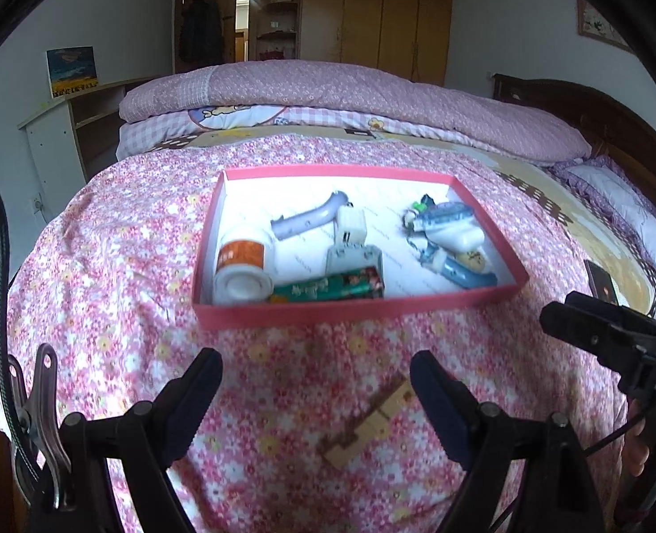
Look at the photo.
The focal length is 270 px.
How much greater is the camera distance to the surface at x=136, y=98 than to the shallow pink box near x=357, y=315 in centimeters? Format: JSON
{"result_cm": 35}

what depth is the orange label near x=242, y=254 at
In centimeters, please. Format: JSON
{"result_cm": 17}

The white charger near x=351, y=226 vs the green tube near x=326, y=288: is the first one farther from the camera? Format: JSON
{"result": true}

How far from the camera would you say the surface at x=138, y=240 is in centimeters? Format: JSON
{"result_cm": 21}

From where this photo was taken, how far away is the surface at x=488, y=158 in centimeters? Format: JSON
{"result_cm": 72}

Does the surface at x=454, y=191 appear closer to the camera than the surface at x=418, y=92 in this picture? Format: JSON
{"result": true}

